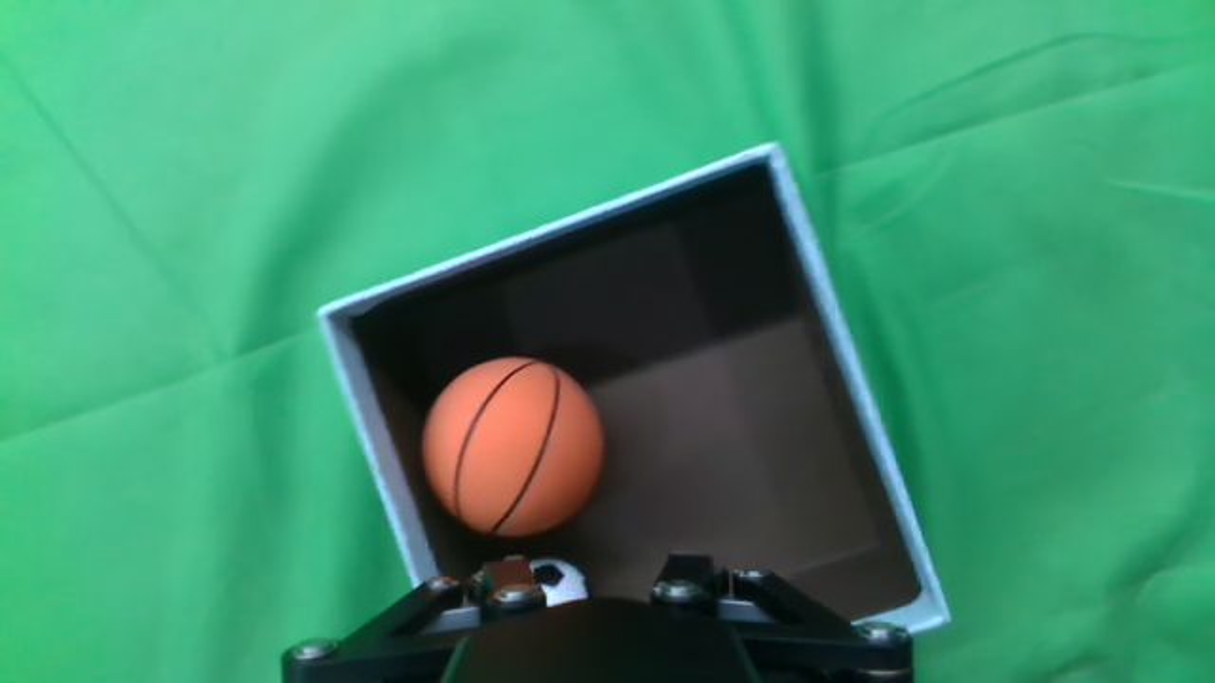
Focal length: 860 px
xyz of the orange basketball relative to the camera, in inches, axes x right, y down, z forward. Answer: (-1.2, 1.3, 10.5)
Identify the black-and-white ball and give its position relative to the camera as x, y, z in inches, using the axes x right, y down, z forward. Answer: (-0.8, 3.4, 11.9)
